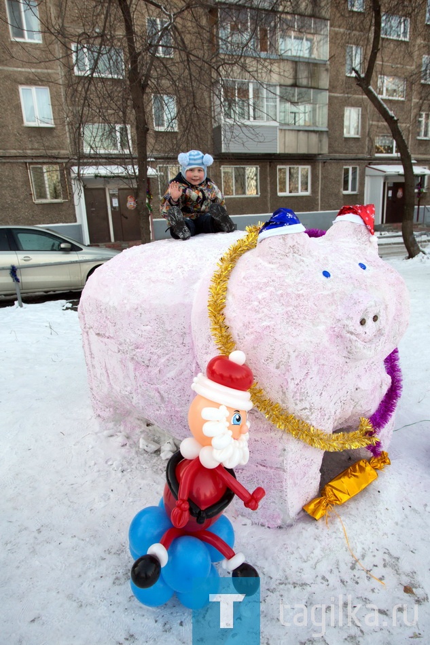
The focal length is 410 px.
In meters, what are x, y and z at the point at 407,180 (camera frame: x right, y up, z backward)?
(4.44, 3.27, -9.47)

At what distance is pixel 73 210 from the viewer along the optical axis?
1466cm

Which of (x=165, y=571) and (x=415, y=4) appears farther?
(x=415, y=4)

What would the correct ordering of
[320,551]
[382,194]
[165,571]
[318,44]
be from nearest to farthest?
1. [165,571]
2. [320,551]
3. [318,44]
4. [382,194]

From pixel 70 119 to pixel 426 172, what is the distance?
56.9 ft

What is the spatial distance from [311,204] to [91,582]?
706 inches

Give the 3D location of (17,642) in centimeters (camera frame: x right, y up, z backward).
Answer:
(-77, -125, -160)

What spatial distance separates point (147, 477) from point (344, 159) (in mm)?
18614

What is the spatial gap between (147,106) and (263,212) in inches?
384

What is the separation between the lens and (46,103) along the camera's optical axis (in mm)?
13594

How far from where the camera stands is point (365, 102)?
17922 millimetres

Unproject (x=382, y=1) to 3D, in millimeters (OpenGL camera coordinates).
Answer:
(3439, 6619, -8438)

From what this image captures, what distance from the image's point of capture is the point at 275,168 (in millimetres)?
17000

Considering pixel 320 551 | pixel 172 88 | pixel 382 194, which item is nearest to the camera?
pixel 320 551

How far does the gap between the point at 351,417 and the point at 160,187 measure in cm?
1395

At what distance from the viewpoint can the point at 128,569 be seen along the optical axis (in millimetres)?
1905

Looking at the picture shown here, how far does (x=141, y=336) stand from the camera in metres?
2.29

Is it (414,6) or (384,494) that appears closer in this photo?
(384,494)

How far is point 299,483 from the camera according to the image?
79.2 inches

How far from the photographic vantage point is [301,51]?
15.3 meters

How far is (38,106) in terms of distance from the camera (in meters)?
13.5

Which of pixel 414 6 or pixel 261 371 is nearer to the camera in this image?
pixel 261 371

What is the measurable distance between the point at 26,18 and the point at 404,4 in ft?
37.6
